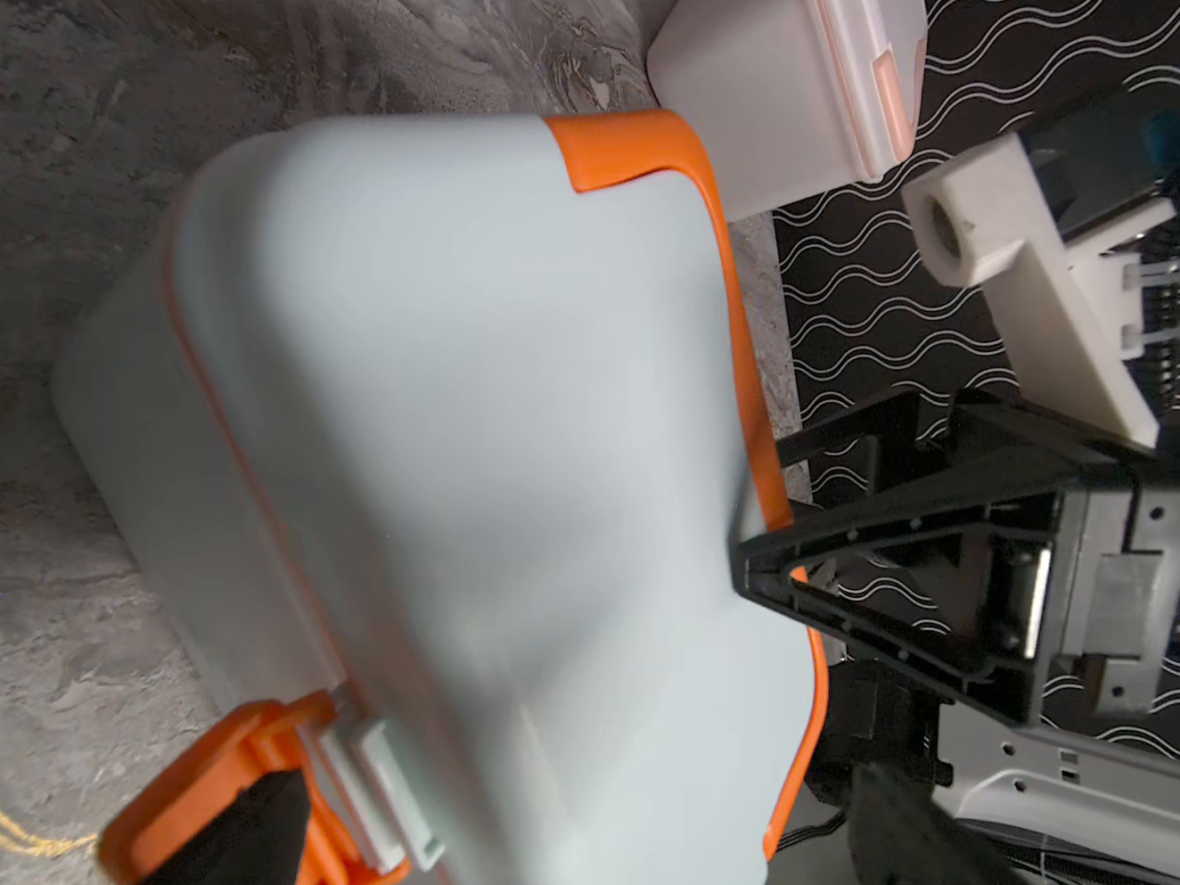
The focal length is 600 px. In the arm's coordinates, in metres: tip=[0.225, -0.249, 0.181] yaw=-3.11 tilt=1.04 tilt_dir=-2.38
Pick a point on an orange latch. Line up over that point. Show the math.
Orange latch: pixel (150, 829)
Spot straight below the gripper: (497, 780)
Gap right in the picture ≈ -0.046 m
Gap up in the picture ≈ 0.000 m
Picture right, in the arm's axes = (cos(yaw), sin(yaw)) = (cos(-3.11), sin(-3.11)) = (-1.000, -0.032)
Picture up, in the arm's axes = (-sin(yaw), cos(yaw)) = (0.032, -1.000)
Move = gap right × picture right + gap up × picture up = -0.046 × (-1.000, -0.032) + 0.000 × (0.032, -1.000) = (0.046, 0.001) m
Goal = tip + move = (0.225, -0.249) + (0.046, 0.001) = (0.271, -0.248) m
Distance to move = √(0.046² + 0.001²) = 0.046 m
Lined up already (within 0.02 m)? 0.046 ≥ 0.02, so no
